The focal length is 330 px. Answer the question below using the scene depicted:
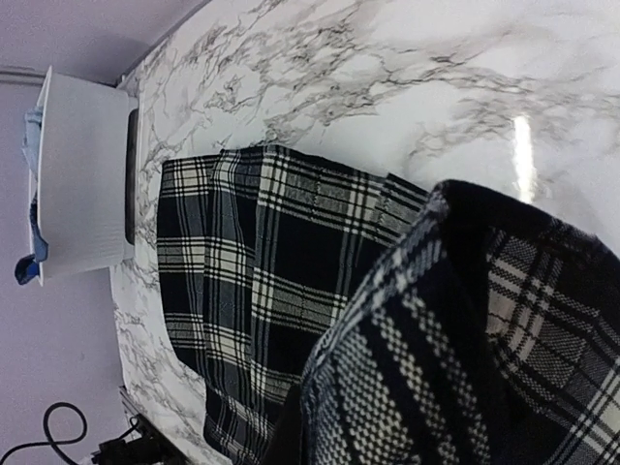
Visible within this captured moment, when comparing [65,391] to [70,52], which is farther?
[65,391]

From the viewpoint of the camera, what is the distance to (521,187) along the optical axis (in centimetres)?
16.5

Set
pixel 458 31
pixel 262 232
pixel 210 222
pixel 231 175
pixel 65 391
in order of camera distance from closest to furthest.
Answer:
pixel 458 31 → pixel 262 232 → pixel 231 175 → pixel 210 222 → pixel 65 391

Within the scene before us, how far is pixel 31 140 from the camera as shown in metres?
0.524

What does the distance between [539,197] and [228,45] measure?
344 mm

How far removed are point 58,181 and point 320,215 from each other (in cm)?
40.7

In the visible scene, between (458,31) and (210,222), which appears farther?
(210,222)

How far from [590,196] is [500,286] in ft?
0.258

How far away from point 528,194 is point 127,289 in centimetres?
62.0

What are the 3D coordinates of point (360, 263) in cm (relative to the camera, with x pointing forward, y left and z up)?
(21.8, -3.9, -2.2)

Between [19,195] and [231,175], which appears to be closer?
[231,175]

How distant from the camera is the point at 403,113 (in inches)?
8.37

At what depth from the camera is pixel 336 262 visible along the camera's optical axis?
0.748 ft

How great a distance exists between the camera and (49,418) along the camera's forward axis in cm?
54.1

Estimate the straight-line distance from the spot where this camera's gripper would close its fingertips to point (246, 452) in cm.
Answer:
31.4

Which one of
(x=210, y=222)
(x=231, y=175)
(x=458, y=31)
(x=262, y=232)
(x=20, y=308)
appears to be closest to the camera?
(x=458, y=31)

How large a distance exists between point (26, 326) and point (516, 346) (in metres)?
0.820

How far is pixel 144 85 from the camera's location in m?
0.495

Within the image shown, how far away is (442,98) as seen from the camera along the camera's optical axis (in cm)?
19.3

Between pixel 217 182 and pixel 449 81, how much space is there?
0.216 m

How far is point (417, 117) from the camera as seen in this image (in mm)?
206

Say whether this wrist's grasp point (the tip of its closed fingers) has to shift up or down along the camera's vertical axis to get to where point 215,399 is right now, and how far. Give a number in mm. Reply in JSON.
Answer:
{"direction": "down", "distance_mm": 148}

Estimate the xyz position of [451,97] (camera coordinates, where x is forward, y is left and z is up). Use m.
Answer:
(0.189, -0.097, 0.085)

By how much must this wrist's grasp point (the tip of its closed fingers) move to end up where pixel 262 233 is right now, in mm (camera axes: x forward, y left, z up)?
(157, 31, 49)

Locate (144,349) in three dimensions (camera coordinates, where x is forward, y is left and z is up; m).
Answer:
(0.528, 0.281, -0.213)

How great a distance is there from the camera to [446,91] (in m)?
0.191

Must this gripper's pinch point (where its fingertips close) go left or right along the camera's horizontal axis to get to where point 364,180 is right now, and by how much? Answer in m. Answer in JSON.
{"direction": "right", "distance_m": 0.040}
